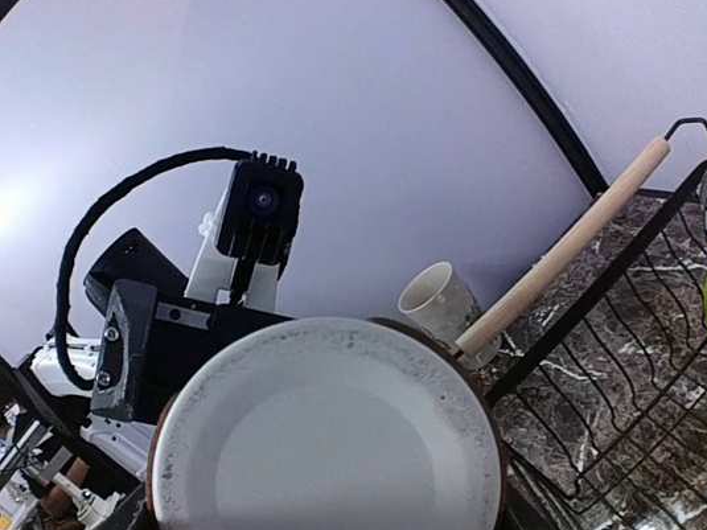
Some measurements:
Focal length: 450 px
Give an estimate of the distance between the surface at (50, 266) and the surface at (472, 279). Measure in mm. 710 mm
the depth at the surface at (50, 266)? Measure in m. 0.630 m
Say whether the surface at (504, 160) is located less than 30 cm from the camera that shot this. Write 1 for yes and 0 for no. 0
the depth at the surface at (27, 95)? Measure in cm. 56.6 cm
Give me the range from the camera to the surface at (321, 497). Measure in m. 0.072 m
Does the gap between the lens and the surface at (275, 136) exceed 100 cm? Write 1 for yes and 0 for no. 0
